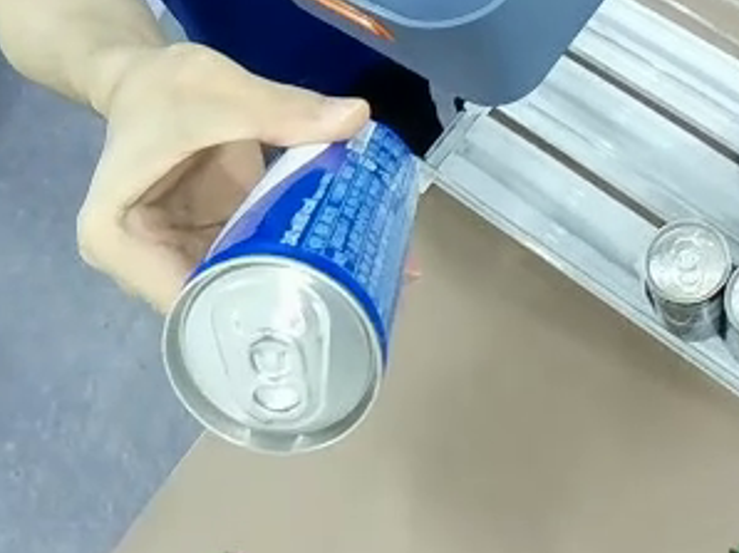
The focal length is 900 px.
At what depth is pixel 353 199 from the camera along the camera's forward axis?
0.24m

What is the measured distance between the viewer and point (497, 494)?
2.047ft

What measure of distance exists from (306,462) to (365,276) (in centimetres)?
49.4

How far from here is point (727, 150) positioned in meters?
0.62

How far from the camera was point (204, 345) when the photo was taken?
0.21m

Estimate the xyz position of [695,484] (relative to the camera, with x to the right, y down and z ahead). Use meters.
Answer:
(0.222, 0.144, 0.575)

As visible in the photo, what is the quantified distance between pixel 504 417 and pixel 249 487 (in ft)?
0.70

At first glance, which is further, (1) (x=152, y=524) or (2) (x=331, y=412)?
(1) (x=152, y=524)

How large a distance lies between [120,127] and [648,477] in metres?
0.44

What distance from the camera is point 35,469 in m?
1.84

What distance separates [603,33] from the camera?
0.68 meters

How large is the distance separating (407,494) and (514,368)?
12.3 cm

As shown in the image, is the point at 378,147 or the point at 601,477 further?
the point at 601,477

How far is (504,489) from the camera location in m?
0.62

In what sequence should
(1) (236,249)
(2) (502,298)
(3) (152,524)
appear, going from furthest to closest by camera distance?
(3) (152,524)
(2) (502,298)
(1) (236,249)

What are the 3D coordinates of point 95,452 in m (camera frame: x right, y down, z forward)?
(-0.579, 0.362, 1.794)

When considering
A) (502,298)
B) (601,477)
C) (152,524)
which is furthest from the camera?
(152,524)

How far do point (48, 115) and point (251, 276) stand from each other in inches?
82.53

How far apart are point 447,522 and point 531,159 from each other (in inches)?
11.07

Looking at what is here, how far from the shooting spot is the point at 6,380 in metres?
1.93

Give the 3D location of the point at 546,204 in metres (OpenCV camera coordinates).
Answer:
(0.133, -0.055, 0.663)

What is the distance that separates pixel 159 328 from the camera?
1823 millimetres
